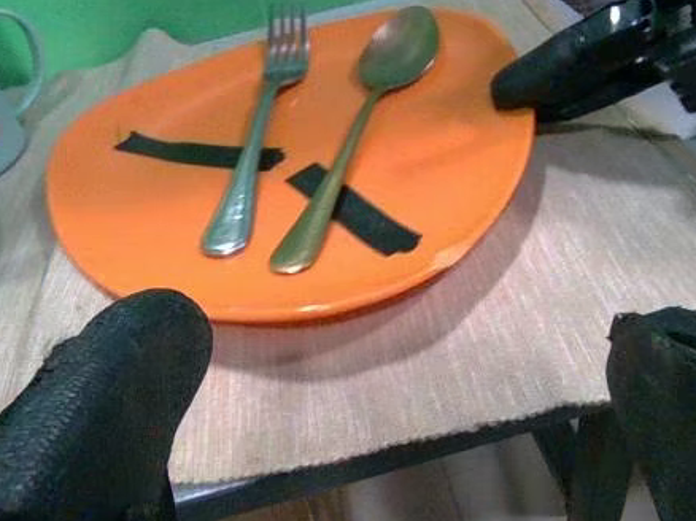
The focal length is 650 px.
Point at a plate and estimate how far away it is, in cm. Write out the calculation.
Position in the image: (475, 162)
Edges: (62, 246), (531, 112)
Span in the image = √((531 - 62)² + (246 - 112)²) = 488 px
True span ≈ 19.8 cm
Distance from the camera = focal length × true span / span in the image = 650 × 19.8 / 488 = 26.4 cm
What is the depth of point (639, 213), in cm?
23.6
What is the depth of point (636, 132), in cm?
27.3
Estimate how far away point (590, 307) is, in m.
0.21
